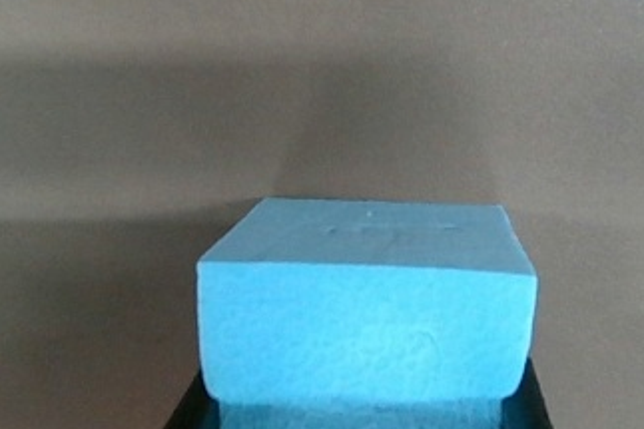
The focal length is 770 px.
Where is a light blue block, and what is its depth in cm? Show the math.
Position in the image: (335, 300)
Endpoints: (200, 302), (535, 302)
Apparent size = 535 - 200 = 335 px
True size ≈ 5.7 cm
Depth = focal length · true size / apparent size = 770 · 5.7 / 335 = 13.1 cm
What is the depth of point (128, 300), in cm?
20.1
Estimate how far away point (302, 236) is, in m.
0.151
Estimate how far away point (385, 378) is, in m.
0.133
